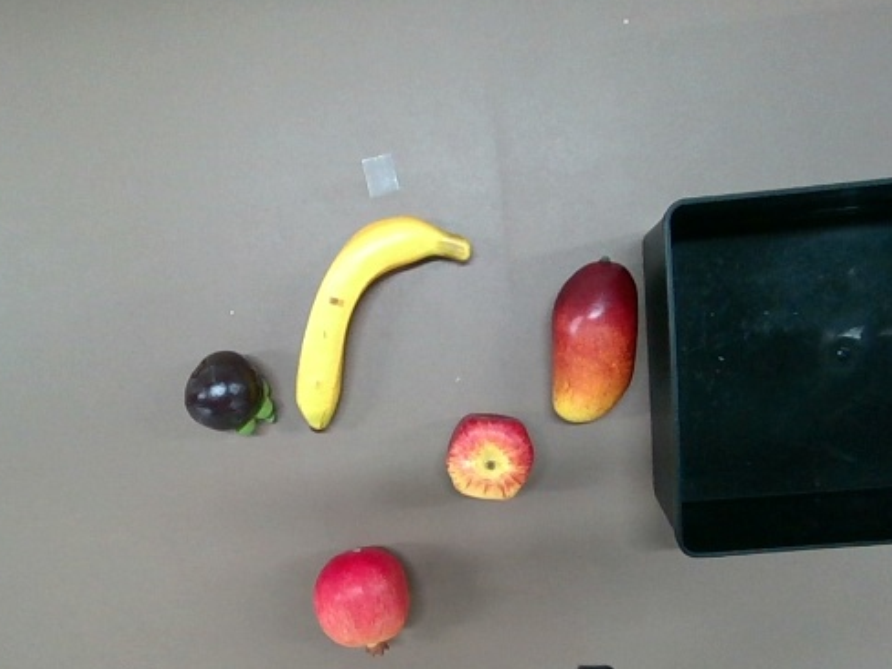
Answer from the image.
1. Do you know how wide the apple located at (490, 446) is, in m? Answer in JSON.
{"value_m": 0.063}
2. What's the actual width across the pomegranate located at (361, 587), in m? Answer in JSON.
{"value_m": 0.074}
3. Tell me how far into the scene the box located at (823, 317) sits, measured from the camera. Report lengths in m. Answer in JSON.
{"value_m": 0.545}
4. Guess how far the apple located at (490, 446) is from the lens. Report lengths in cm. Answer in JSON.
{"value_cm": 52.0}
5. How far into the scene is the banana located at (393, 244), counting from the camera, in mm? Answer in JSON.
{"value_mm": 529}
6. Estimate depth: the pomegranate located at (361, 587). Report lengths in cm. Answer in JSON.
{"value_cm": 54.2}
